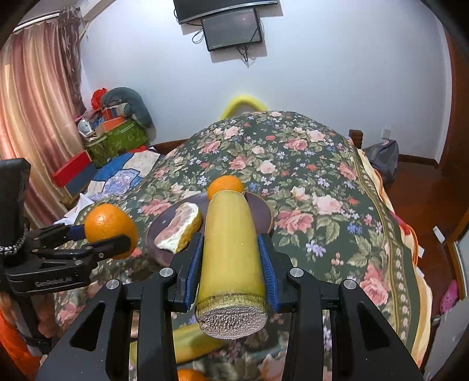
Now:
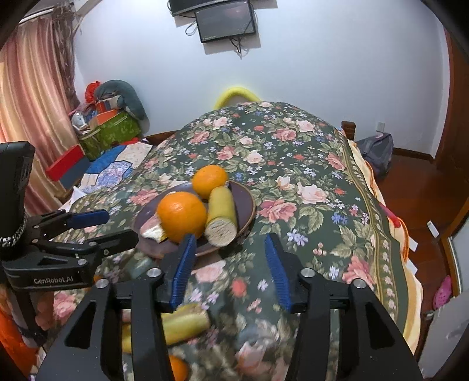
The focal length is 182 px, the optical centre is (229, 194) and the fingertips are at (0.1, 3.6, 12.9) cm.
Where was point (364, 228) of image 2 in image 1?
[378, 237]
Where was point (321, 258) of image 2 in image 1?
[339, 268]
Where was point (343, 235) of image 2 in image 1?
[358, 245]
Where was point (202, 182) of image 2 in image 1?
[218, 192]
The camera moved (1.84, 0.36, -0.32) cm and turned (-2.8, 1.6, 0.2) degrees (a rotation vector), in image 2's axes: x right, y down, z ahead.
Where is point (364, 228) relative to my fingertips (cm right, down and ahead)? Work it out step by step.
Match in image 1: (378, 237)
Lens distortion: too large to triangulate
Estimated depth ≈ 20.4 cm
Right of the camera ≈ 19.4 cm
Down from the camera ≈ 4.8 cm
From the fingertips = (right, down, depth) - fingertips = (19.4, 4.8, 20.4) - (0.1, 3.6, 12.9) = (19.3, 1.2, 7.5) cm
Between the fingers? no
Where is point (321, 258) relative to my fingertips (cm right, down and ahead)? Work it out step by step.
Match in image 1: (339, 268)
Lens distortion: too large to triangulate
Estimated depth ≈ 19.7 cm
Right of the camera ≈ 11.6 cm
Down from the camera ≈ 8.1 cm
From the fingertips = (right, down, depth) - fingertips = (11.6, 8.1, 19.7) - (0.1, 3.6, 12.9) = (11.5, 4.5, 6.8) cm
Between the fingers? no
